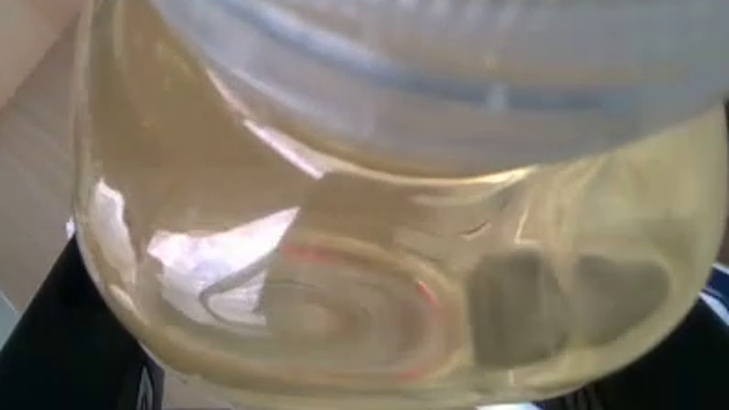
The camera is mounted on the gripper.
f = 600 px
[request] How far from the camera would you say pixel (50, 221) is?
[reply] 50.1 cm
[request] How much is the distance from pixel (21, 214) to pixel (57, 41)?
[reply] 21.8 cm
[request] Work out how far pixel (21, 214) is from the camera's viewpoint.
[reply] 51.8 cm
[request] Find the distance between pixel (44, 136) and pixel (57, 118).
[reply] 2.2 cm
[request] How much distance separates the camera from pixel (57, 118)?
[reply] 56.0 cm
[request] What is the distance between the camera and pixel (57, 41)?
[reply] 61.8 cm
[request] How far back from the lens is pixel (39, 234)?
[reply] 49.8 cm
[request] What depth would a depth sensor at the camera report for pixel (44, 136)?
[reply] 55.6 cm
